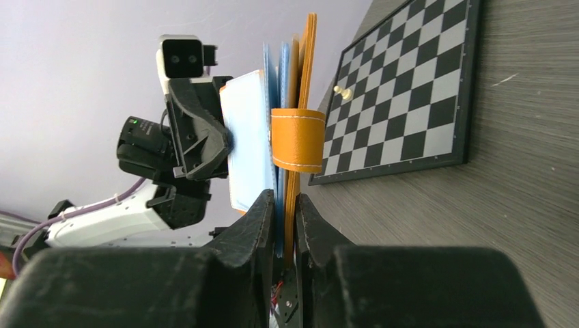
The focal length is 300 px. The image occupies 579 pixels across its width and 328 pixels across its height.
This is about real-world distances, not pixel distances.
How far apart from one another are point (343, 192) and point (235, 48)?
0.42 meters

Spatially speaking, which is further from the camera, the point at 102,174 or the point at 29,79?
the point at 102,174

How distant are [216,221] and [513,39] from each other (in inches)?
29.75

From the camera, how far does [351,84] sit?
0.56 meters

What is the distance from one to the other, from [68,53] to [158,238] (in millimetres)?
439

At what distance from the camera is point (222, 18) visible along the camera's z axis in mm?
654

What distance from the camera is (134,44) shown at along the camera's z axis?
2.072 ft

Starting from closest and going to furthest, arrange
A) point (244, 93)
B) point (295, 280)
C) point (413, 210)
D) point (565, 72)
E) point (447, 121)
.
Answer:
point (244, 93) < point (565, 72) < point (447, 121) < point (413, 210) < point (295, 280)

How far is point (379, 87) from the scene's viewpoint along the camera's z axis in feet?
1.55

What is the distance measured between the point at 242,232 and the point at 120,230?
41.7 cm

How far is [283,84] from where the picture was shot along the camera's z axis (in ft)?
0.40

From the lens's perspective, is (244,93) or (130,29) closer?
(244,93)

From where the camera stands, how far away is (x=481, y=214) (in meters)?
0.28

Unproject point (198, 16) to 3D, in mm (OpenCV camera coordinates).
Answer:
(-203, -324, 641)

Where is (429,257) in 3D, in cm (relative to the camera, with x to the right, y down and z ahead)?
(1.6, 1.1, 3.3)

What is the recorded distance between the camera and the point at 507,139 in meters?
0.28

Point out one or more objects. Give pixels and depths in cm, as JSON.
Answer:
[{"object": "slick cards", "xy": [247, 140], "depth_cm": 20.4}]

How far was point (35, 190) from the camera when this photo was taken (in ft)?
2.27
